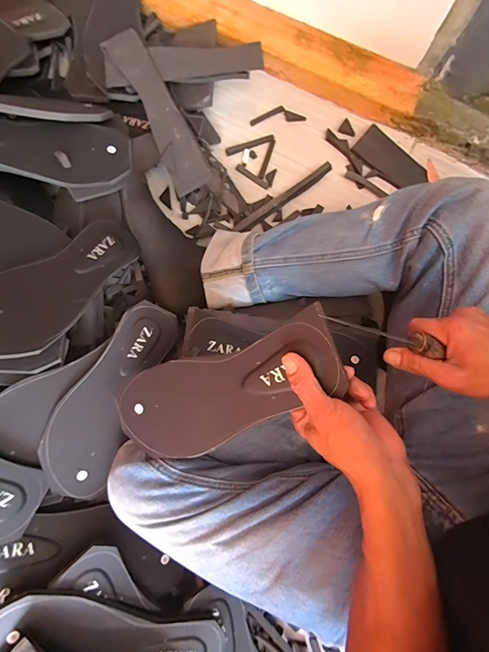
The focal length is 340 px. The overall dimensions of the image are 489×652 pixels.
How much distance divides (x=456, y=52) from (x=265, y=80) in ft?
0.973

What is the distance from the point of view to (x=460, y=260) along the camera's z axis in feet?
1.265

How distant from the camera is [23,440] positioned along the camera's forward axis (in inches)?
16.14

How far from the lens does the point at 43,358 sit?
1.340 ft

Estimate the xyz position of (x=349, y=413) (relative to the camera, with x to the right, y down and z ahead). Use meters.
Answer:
(0.085, 0.071, 0.277)

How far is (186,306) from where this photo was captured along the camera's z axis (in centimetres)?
48.4

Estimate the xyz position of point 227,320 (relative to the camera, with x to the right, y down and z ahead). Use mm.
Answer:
(-23, -7, 469)

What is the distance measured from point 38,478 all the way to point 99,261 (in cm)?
28.0

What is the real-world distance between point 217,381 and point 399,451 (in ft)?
0.569

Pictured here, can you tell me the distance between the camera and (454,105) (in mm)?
564

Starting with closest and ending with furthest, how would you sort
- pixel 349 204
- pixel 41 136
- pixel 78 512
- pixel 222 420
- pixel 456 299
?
pixel 222 420
pixel 456 299
pixel 78 512
pixel 41 136
pixel 349 204

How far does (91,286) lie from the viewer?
46.1 centimetres

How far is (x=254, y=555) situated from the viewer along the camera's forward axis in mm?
364

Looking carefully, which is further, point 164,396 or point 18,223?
point 18,223

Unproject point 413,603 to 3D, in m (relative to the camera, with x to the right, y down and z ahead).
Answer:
(0.125, 0.205, 0.254)

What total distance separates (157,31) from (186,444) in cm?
69.8

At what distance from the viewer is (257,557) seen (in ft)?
1.194

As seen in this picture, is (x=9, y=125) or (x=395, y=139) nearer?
(x=9, y=125)

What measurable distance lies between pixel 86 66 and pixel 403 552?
744mm

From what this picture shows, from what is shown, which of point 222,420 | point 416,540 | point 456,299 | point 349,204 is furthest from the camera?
point 349,204

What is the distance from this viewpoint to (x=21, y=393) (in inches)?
16.18

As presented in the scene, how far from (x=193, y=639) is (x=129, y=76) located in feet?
2.547
